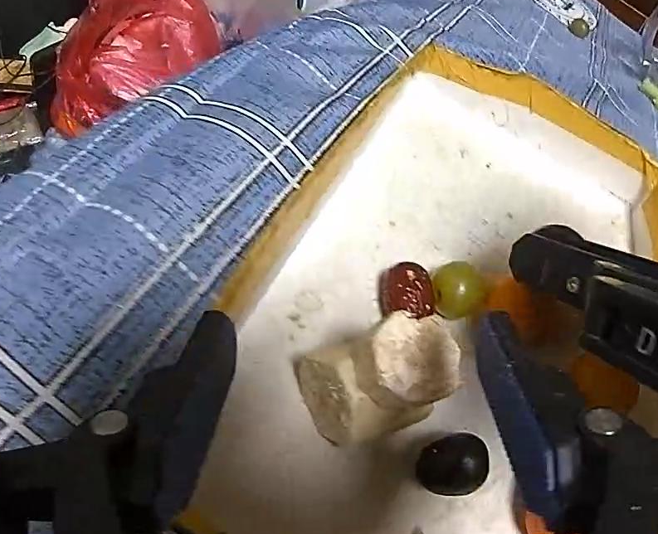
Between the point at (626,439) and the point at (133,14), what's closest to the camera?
the point at (626,439)
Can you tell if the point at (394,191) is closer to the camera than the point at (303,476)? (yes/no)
no
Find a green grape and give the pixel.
(460,290)
